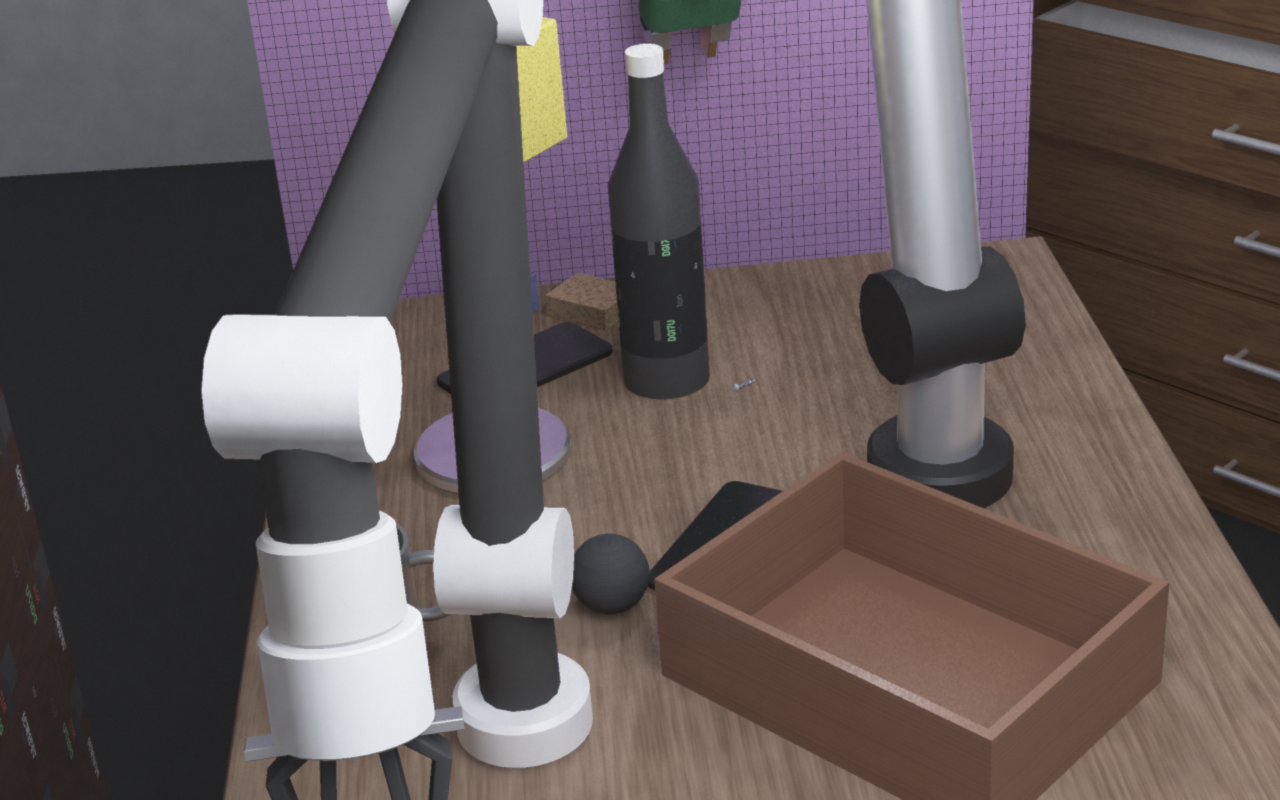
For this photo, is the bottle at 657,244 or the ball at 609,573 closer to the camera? the ball
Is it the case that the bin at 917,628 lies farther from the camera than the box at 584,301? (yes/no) no
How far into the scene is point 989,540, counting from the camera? 4.6 feet
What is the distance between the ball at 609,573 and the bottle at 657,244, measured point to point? 1.1 feet
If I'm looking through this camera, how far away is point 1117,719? 4.3 feet
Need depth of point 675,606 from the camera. 4.4 feet
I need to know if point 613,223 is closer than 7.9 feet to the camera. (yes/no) yes
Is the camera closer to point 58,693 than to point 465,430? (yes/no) no
